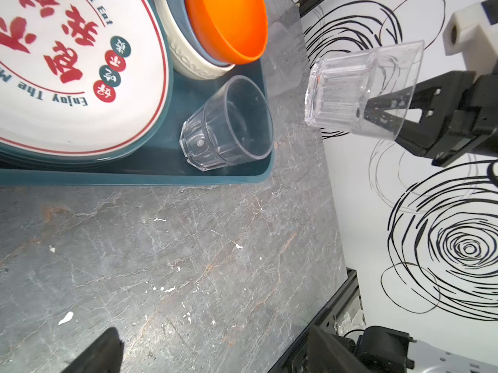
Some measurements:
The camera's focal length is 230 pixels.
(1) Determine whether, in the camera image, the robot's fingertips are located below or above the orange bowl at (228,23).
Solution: below
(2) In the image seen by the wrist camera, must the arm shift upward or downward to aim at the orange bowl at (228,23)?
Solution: up
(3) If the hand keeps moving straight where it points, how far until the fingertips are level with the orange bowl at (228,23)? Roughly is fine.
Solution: about 27 cm
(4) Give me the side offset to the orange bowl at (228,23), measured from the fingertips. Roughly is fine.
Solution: right by 2 cm
